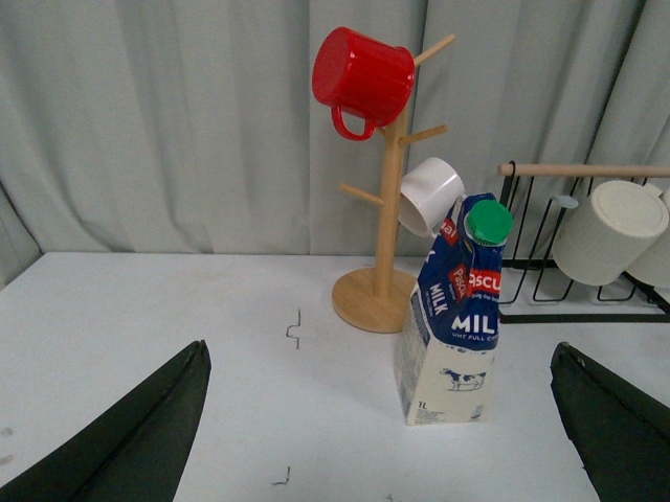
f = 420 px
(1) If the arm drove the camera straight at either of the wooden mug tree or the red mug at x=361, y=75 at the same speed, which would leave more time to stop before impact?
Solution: the wooden mug tree
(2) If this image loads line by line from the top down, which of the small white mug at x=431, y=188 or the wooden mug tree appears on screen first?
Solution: the small white mug
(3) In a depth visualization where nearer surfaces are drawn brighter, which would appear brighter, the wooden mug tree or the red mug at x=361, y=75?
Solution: the red mug
